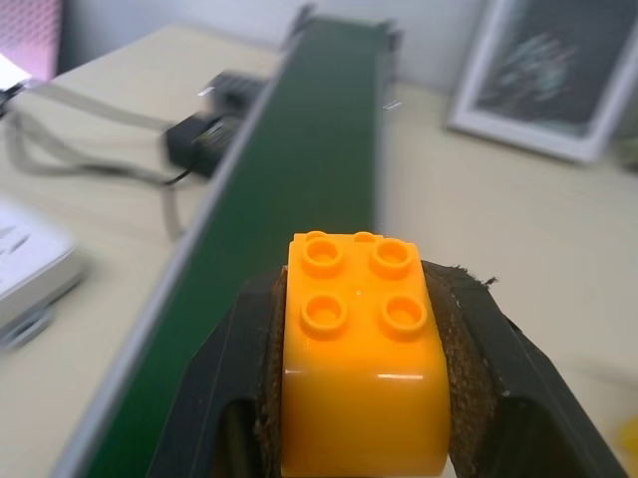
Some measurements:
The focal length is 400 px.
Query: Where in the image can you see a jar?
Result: Can't see any jar
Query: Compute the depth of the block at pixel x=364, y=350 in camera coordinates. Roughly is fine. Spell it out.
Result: Seven centimetres
